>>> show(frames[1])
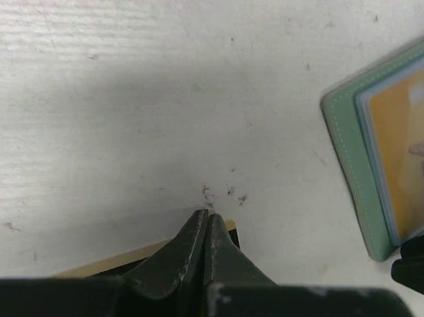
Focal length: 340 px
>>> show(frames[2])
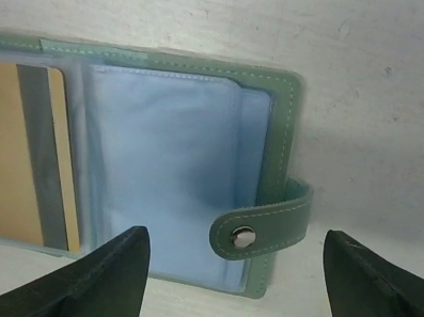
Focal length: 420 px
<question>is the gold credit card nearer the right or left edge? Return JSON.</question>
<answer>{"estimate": "left"}</answer>
